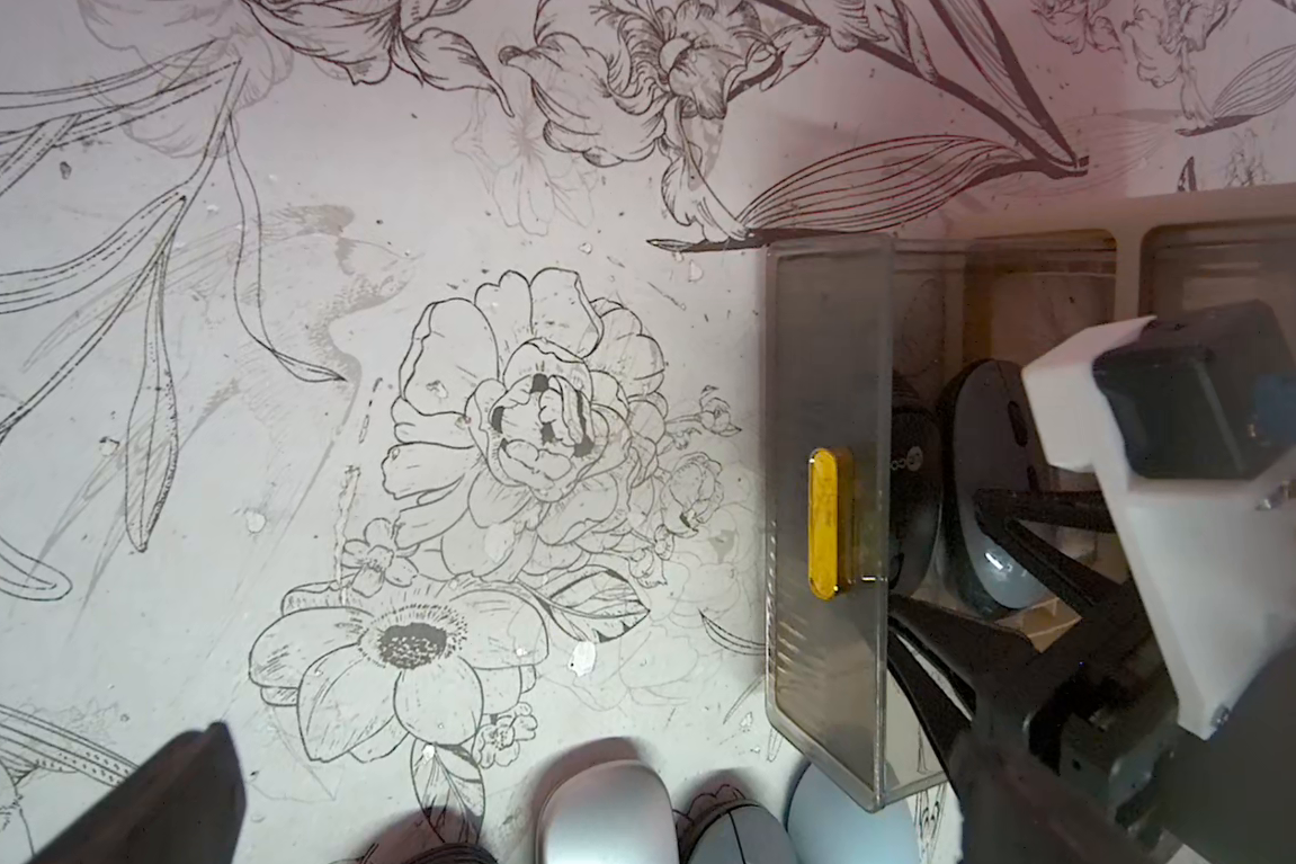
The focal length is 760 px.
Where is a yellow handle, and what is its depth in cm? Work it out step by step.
Pixel: (824, 540)
Endpoints: (827, 599), (830, 451)
Size in the image = √((830 - 827)² + (599 - 451)²) = 148 px
Actual size ≈ 5.3 cm
Distance from the camera = focal length · actual size / size in the image = 760 · 5.3 / 148 = 27.2 cm
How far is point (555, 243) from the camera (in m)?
0.269
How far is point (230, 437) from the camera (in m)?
0.226
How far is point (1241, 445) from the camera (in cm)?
17.7
